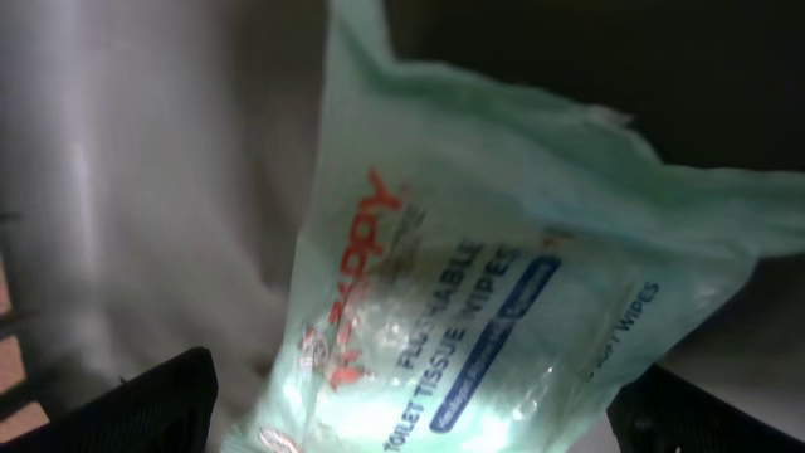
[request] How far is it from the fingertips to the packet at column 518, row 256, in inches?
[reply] 1.6 inches
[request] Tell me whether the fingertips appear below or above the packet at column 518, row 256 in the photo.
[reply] below
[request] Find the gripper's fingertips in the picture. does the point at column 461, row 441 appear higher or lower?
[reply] lower
